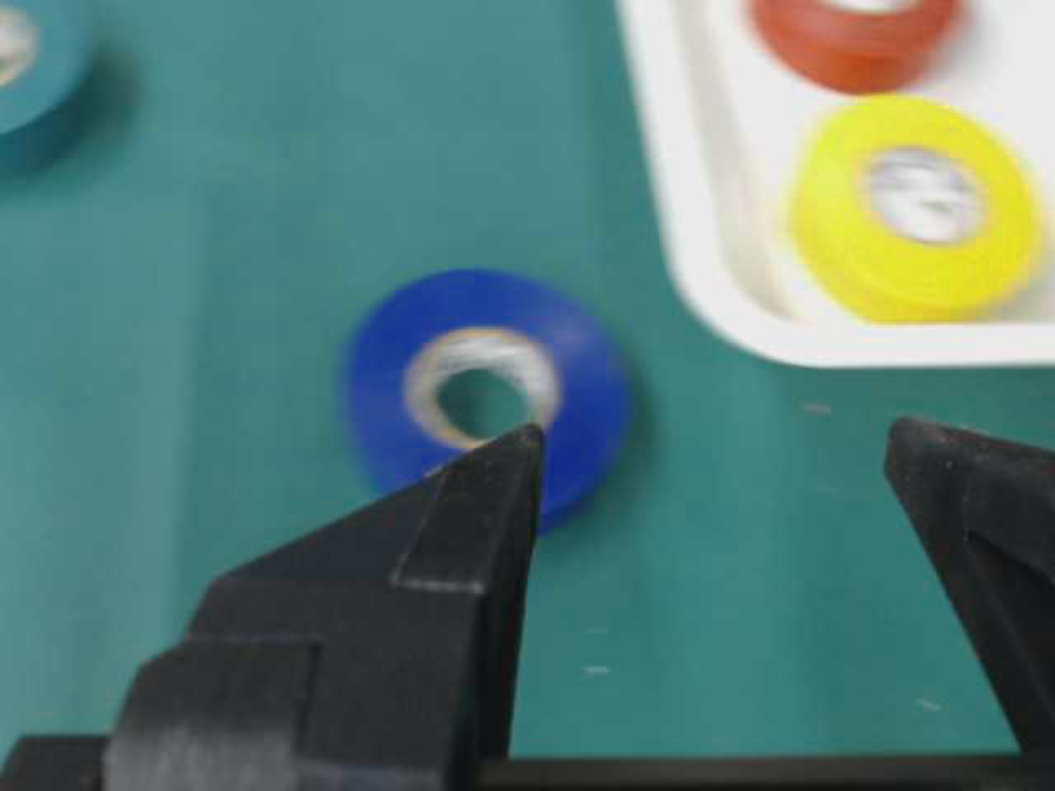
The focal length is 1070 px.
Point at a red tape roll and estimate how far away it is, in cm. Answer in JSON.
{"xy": [848, 50], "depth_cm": 34.2}
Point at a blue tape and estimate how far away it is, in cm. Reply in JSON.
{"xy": [445, 304], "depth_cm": 29.4}
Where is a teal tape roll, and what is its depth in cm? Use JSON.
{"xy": [45, 33], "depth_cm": 32.6}
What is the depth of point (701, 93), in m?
0.34
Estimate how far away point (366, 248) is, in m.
0.32
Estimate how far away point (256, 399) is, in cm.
29.6
